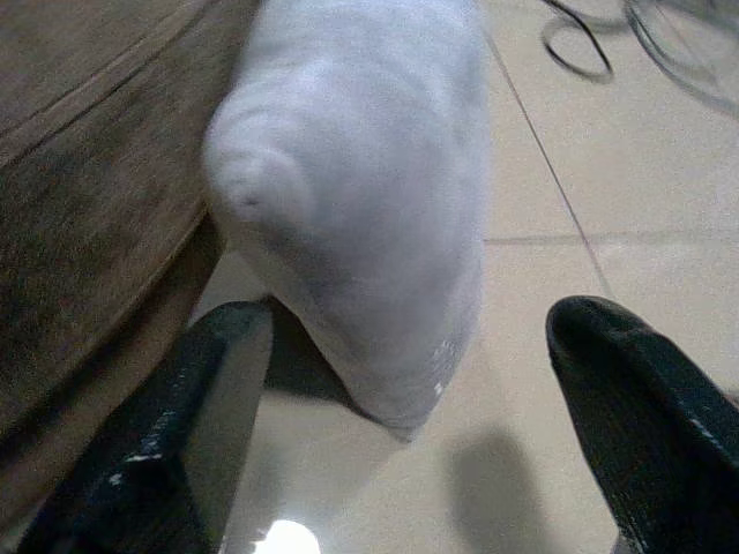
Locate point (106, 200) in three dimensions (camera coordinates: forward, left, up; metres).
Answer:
(0.203, 0.114, 0.033)

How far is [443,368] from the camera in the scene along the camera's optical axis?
403mm

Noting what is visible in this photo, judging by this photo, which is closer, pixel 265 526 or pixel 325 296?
pixel 325 296

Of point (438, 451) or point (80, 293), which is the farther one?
point (438, 451)

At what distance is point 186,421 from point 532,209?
0.65m

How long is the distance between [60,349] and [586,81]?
87.9 cm

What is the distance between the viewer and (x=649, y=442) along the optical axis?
68 mm

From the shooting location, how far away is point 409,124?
173 mm

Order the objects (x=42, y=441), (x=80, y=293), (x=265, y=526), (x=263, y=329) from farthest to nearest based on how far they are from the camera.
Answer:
(x=265, y=526) > (x=42, y=441) > (x=80, y=293) > (x=263, y=329)

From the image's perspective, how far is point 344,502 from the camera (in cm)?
42.7

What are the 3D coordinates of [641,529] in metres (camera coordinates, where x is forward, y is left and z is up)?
(0.073, -0.042, -0.039)

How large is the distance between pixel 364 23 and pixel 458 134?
0.06m

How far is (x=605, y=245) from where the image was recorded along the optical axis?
2.156 feet

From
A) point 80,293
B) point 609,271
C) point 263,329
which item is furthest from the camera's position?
point 609,271

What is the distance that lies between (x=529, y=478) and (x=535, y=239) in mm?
302

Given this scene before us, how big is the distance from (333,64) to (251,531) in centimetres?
39.2

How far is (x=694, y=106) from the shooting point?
876mm

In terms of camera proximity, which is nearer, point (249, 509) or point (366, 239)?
point (366, 239)

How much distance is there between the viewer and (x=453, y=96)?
0.647 feet

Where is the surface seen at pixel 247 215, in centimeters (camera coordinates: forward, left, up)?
(14.0, 3.7, 1.8)

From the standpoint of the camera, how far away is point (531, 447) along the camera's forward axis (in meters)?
0.49

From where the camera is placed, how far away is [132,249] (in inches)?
9.54
